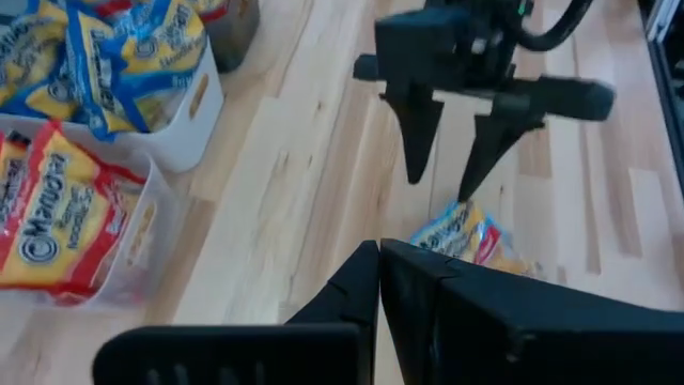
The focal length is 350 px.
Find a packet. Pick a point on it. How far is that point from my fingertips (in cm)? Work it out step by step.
Where the fingertips would meet: at (377, 256), depth ≈ 11.0 cm
Packet: at (65, 225), depth ≈ 26.6 cm
Ahead = object depth - fingertip depth = 26.6 - 11.0 = 15.6 cm
Right of the fingertips ≈ -22.8 cm
Down from the fingertips ≈ 0.4 cm
Distance = √(ahead² + right² + down²) = √(15.6² + (-22.8)² + 0.4²) = 27.6 cm
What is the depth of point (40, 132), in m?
0.272
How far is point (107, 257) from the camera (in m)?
0.286
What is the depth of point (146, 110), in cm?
30.6
